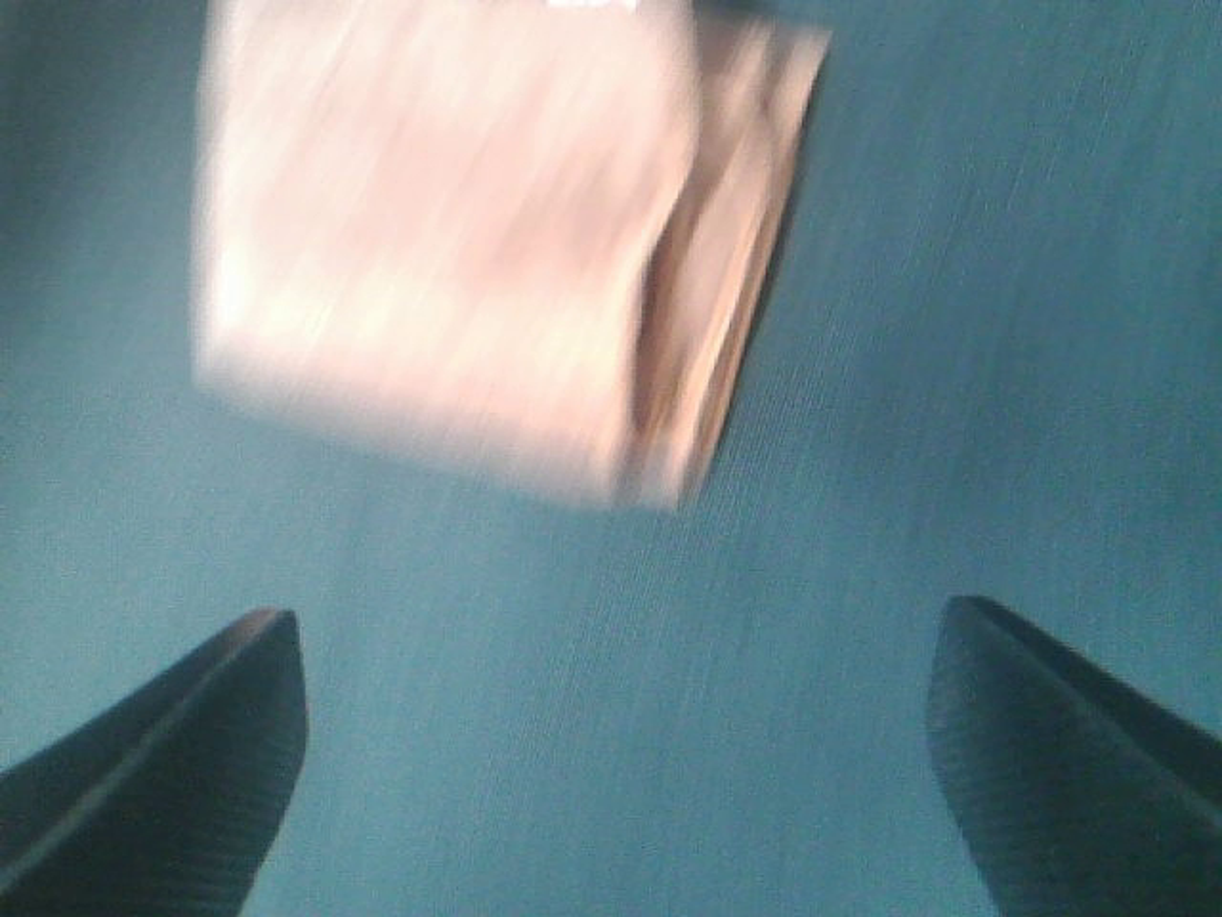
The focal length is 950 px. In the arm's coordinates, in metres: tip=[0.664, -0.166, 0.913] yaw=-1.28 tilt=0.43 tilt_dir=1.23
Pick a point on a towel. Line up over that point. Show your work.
Towel: at (489, 218)
Going straight down, the gripper lands at: (793, 480)
Gap right in the image ~ -0.093 m
Gap up in the image ~ 0.074 m
Image right, in the arm's axes = (cos(yaw), sin(yaw)) = (cos(-1.28), sin(-1.28)) = (0.287, -0.958)
Image up, in the arm's axes = (-sin(yaw), cos(yaw)) = (0.958, 0.287)
Move = gap right * image right + gap up * image up = -0.093 * (0.287, -0.958) + 0.074 * (0.958, 0.287) = (0.044, 0.110) m
New position = tip + move = (0.664, -0.166) + (0.044, 0.110) = (0.708, -0.056) m
Length of the move = sqrt(0.044**2 + 0.110**2) = 0.118 m
Lined up before the move (within 0.02 m)? 0.118 >= 0.02, so no
